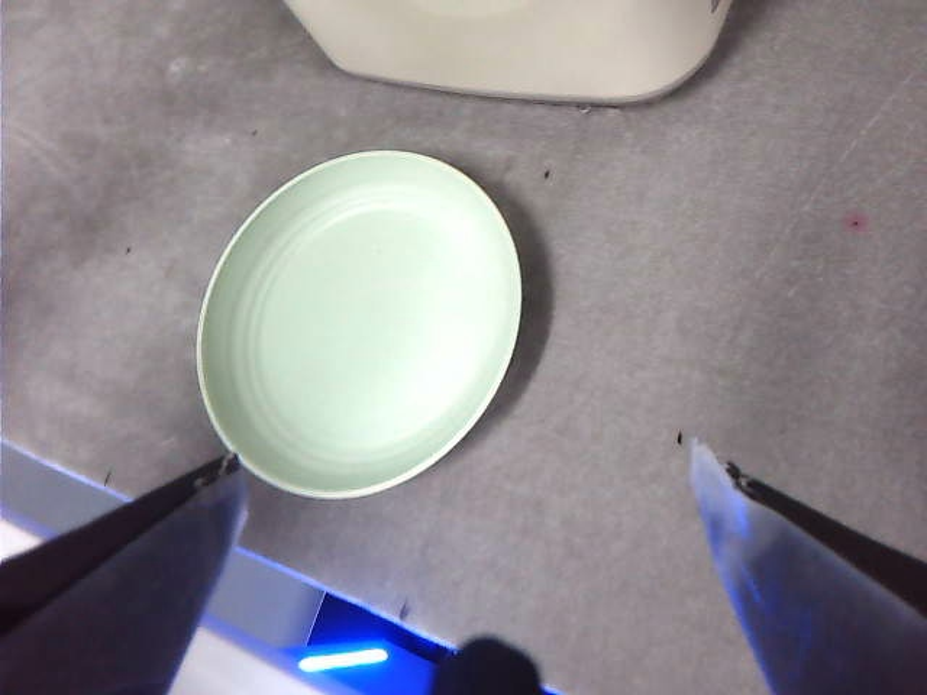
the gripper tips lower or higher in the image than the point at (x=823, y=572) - higher
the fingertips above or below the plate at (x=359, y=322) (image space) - below
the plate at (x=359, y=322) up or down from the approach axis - down
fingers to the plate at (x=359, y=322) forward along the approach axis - 24.2 centimeters
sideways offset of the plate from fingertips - 6.6 centimeters to the left
